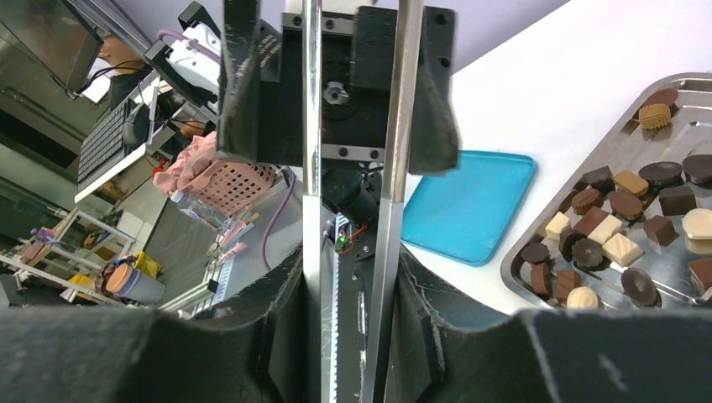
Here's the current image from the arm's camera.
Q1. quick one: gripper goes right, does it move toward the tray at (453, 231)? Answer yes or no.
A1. yes

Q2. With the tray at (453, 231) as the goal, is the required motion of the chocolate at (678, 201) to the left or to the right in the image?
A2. left

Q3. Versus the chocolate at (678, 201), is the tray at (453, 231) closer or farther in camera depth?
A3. farther

